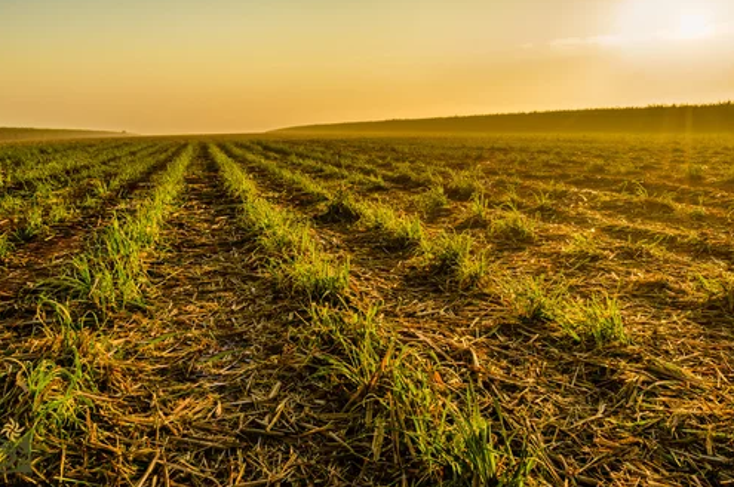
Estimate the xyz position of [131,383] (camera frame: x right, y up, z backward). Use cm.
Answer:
(-130, -77, -248)

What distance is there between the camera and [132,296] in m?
3.44

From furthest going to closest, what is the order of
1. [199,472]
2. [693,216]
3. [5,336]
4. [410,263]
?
[693,216]
[410,263]
[5,336]
[199,472]

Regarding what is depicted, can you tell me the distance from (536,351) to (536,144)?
2583 cm

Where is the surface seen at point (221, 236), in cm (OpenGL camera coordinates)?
(-185, 9, -568)

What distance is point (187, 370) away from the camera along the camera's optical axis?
104 inches

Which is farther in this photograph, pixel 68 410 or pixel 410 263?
pixel 410 263

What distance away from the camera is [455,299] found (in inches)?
144

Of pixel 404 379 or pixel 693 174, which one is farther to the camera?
pixel 693 174

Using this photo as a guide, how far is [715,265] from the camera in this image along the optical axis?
176 inches

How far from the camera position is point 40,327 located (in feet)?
9.79

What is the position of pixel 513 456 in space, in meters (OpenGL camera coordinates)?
(0.60, -0.88, -1.86)

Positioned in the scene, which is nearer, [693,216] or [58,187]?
[693,216]

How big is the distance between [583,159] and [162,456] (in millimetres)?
17353

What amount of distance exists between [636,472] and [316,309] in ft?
6.92

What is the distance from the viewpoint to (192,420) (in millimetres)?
2200

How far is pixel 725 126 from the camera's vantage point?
5167 cm

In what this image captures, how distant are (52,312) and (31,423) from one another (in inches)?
58.6

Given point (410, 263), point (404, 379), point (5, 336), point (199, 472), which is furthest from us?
point (410, 263)

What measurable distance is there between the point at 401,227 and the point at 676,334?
122 inches

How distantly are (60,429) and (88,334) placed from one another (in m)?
0.79

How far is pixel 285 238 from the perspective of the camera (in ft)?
16.2

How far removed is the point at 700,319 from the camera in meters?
3.26
